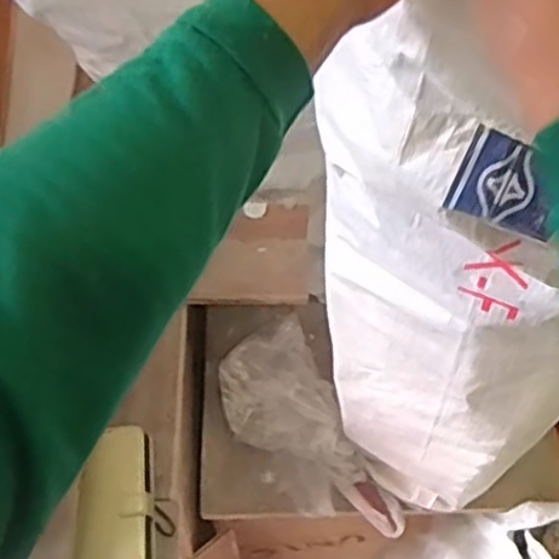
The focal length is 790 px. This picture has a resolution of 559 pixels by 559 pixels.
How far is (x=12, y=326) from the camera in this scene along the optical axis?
11.82 inches

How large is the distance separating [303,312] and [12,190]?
74.9 cm

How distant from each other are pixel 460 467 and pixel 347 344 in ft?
0.705

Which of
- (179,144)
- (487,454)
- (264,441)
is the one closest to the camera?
(179,144)

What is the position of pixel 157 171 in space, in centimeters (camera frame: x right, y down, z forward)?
(-4.9, -4.3, 33.1)

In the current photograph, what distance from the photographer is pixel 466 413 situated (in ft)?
2.416

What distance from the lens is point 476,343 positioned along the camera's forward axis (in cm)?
63.5

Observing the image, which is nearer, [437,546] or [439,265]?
[439,265]

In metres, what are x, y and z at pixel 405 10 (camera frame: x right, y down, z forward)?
(0.069, -0.143, 0.437)

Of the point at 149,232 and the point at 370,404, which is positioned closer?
the point at 149,232

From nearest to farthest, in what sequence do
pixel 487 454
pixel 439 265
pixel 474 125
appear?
pixel 474 125
pixel 439 265
pixel 487 454

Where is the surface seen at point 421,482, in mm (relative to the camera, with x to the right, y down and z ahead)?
(175, 250, 940)

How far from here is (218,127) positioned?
34.3cm

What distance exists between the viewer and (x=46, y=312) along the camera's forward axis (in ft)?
1.011

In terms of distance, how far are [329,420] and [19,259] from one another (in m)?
0.682

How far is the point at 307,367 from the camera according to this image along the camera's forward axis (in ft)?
3.252

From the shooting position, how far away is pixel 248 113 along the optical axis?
1.146 feet

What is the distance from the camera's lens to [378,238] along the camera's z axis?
0.635 m

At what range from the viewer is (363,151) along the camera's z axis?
563mm

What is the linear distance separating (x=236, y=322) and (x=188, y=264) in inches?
29.22

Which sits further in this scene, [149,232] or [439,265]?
[439,265]

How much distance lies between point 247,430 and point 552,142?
70.1 centimetres

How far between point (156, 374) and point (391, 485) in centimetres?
32.7
